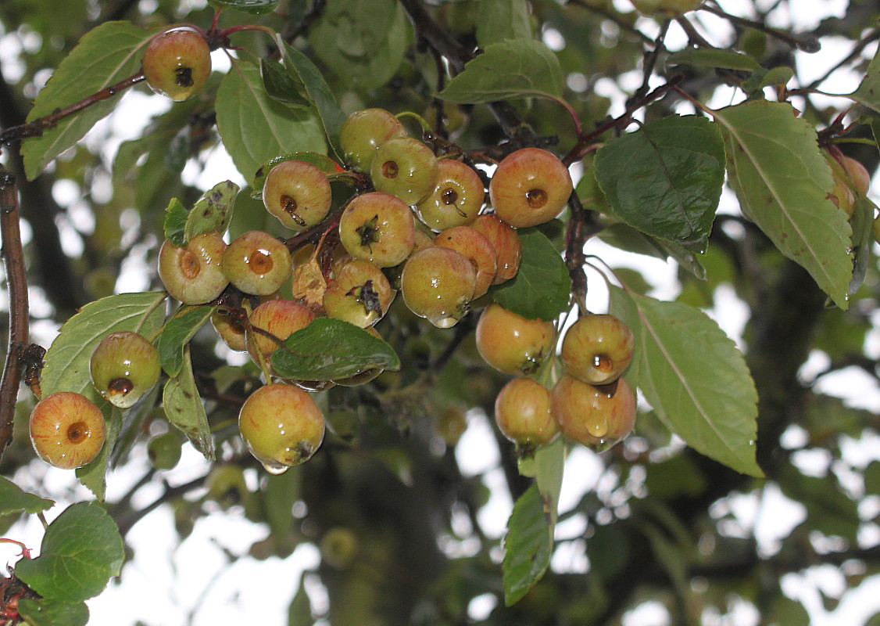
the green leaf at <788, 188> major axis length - 0.070 meters
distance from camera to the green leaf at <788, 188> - 0.377 meters
